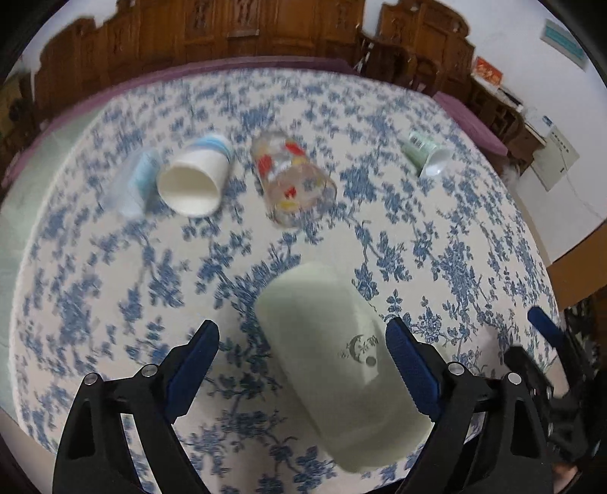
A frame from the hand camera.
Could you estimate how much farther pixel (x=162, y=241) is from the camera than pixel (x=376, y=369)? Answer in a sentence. The depth of pixel (x=162, y=241) exceeds that of pixel (x=376, y=369) by 0.10 m.
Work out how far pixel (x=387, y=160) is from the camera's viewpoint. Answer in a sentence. By my estimate, pixel (x=387, y=160) is 0.32 m from the camera.
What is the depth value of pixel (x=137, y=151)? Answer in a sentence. Pixel (x=137, y=151) appears at a camera distance of 0.20 m.
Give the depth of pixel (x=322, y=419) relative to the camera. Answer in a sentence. From where the picture was taken, pixel (x=322, y=419) is about 0.12 m away.
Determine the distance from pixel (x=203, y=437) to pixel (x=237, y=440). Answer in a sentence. The distance of pixel (x=203, y=437) from pixel (x=237, y=440) is about 0.03 m.
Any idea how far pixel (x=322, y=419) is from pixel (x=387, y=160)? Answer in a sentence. Pixel (x=322, y=419) and pixel (x=387, y=160) are 0.34 m apart.
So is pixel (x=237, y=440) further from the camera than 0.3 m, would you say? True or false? false
